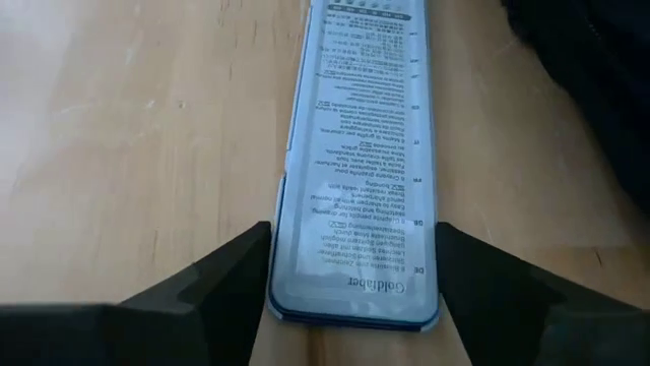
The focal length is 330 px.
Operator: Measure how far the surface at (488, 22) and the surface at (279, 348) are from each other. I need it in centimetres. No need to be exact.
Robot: 16 centimetres
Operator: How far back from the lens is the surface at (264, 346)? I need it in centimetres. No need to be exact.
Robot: I'd estimate 9 centimetres.
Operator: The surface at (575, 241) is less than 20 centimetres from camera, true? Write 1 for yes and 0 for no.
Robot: 1
